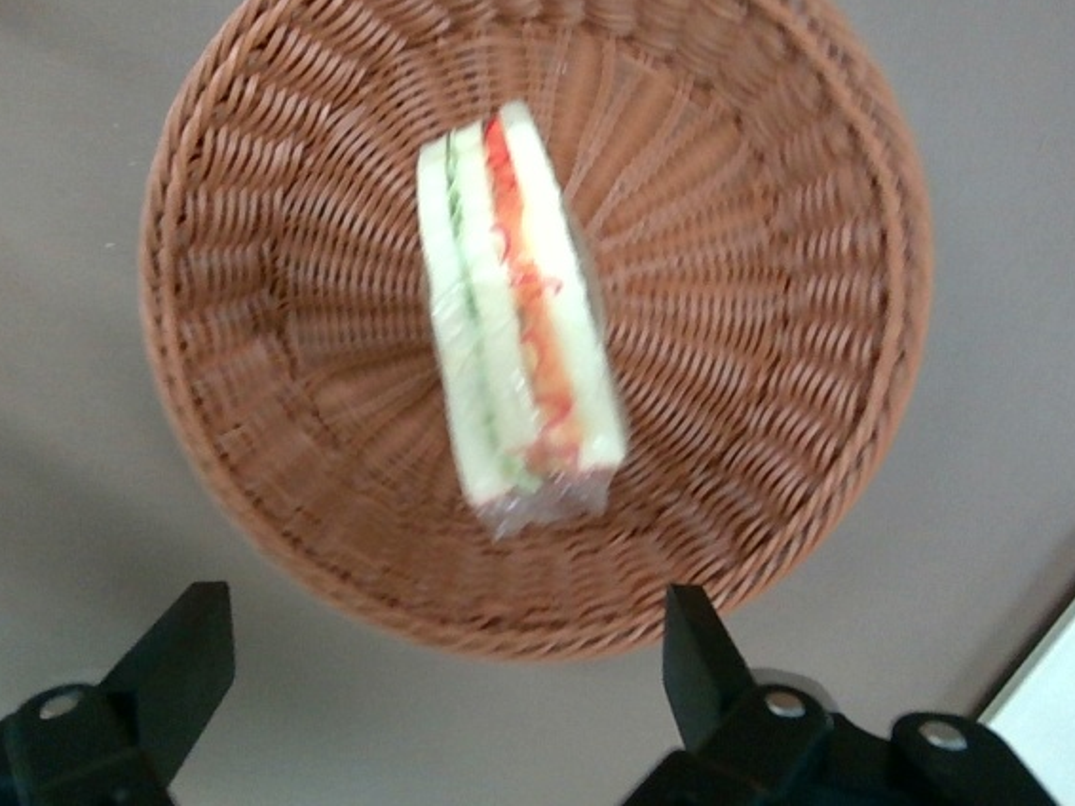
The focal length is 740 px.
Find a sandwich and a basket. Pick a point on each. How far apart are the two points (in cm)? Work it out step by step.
Sandwich: pixel (519, 322), depth ~ 22.7 cm
Basket: pixel (274, 181), depth ~ 30.3 cm
Difference in the image plane ~ 11.8 cm
Depth difference = 30.3 - 22.7 = 7.6 cm
Distance = sqrt(difference in the image plane**2 + depth difference**2) = sqrt(11.8**2 + 7.6**2) = 14.0 cm
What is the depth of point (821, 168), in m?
0.272
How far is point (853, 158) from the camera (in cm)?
25.8
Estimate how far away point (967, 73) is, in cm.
29.6
